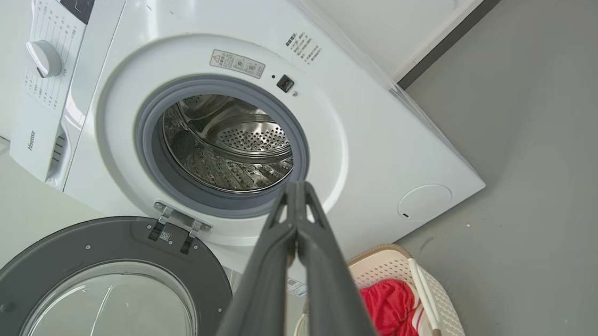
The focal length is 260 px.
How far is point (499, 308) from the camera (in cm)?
44.8
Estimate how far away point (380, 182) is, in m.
0.54
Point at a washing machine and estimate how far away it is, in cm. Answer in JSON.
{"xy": [189, 67], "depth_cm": 42.1}
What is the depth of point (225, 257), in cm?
71.5
